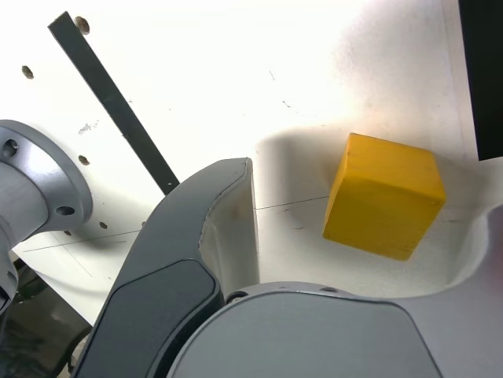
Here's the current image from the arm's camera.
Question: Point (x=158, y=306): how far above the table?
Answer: Approx. 121 millimeters

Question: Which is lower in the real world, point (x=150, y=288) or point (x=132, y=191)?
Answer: Point (x=132, y=191)

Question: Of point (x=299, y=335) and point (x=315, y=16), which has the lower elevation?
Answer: Point (x=315, y=16)

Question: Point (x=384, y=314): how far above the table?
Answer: Approx. 115 millimeters

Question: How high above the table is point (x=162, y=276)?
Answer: Approx. 114 millimeters

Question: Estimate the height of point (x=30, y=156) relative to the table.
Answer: Approx. 15 millimeters

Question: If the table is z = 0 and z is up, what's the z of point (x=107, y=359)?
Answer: Approx. 134 millimeters

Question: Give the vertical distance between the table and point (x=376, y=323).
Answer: Approx. 117 millimeters

